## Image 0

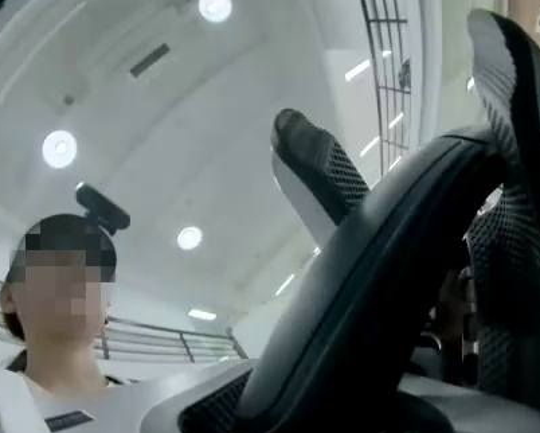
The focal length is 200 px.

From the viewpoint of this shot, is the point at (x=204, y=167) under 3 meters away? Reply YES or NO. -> NO
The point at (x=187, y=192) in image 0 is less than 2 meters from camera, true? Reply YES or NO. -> NO
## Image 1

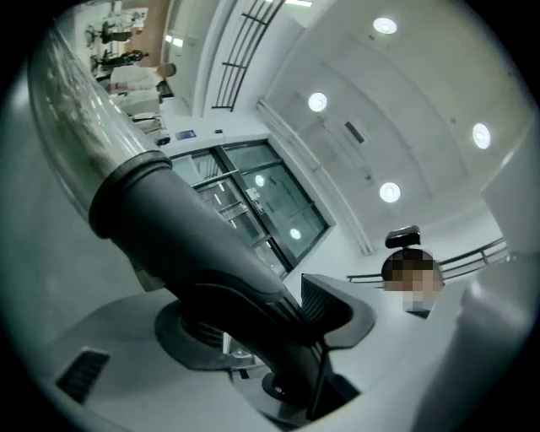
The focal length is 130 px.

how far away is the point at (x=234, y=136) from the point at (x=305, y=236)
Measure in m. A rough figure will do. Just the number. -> 3.3
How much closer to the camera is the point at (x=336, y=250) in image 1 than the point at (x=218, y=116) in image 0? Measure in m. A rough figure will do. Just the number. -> 1.3
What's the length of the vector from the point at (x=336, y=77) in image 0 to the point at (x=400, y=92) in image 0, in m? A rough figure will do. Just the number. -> 1.7
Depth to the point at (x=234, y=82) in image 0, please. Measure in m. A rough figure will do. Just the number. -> 4.3
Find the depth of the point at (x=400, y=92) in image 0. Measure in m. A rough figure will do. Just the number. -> 3.2
